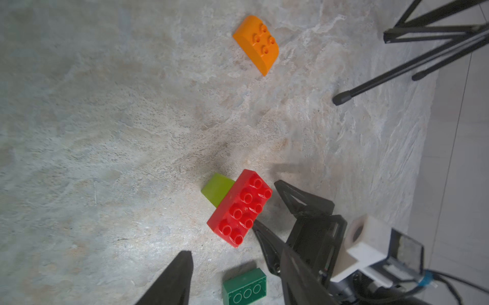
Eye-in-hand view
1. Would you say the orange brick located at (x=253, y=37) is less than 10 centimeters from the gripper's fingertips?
Nope
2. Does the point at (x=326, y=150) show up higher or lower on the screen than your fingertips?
Higher
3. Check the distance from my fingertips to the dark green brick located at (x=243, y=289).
7 inches
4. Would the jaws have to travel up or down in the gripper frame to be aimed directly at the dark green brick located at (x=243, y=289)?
Down
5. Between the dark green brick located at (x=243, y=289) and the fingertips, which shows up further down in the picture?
The dark green brick located at (x=243, y=289)
